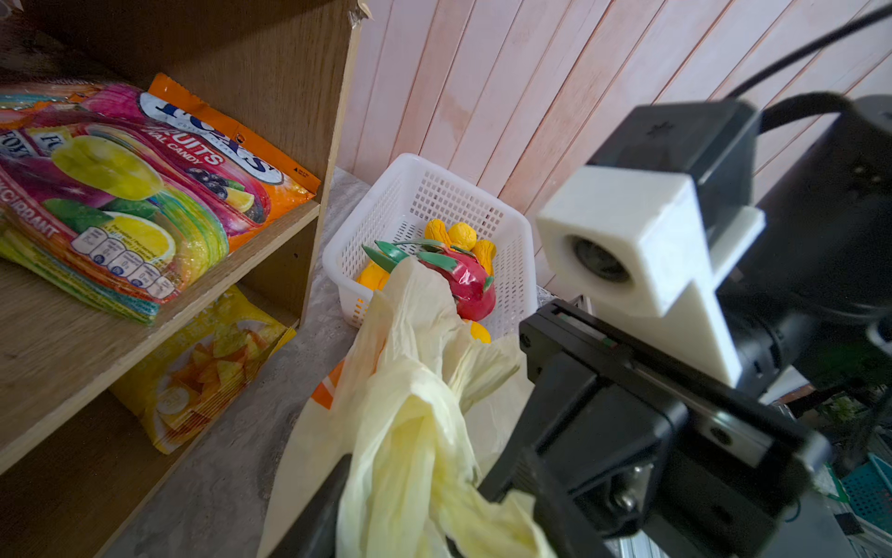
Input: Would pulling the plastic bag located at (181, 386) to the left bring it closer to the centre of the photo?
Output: No.
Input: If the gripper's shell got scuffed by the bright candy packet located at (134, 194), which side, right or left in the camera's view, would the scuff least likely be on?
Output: Right.
